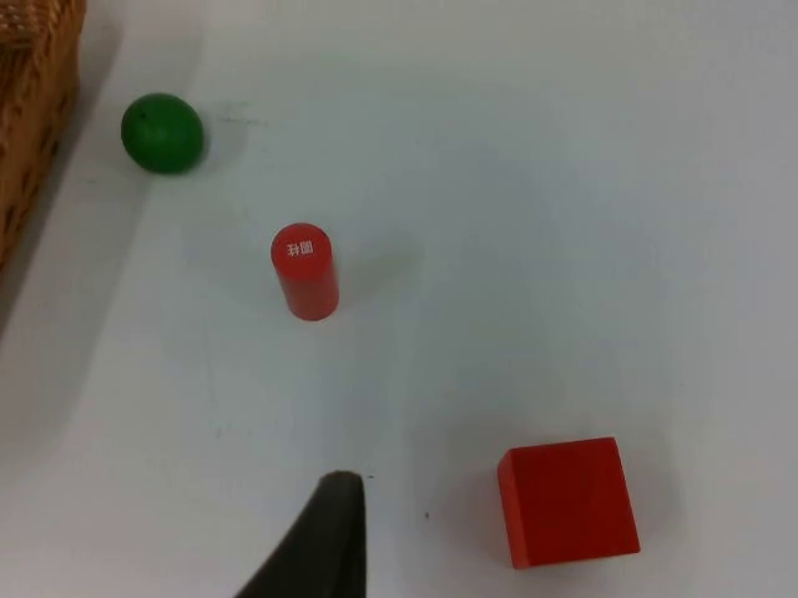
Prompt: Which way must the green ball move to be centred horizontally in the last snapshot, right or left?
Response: right

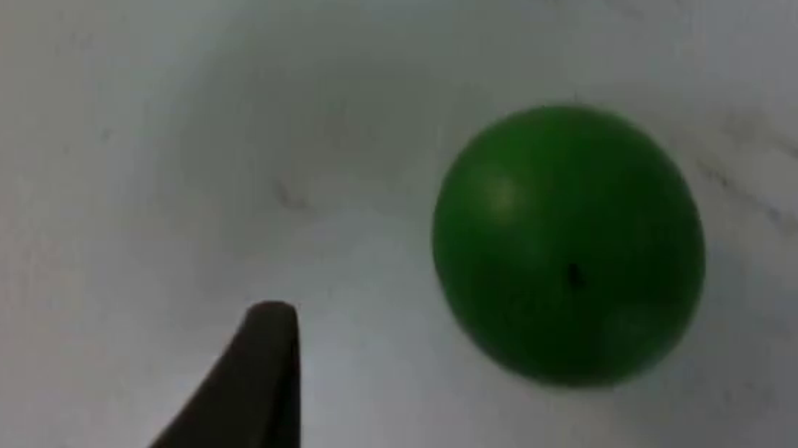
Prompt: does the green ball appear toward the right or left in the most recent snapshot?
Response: right

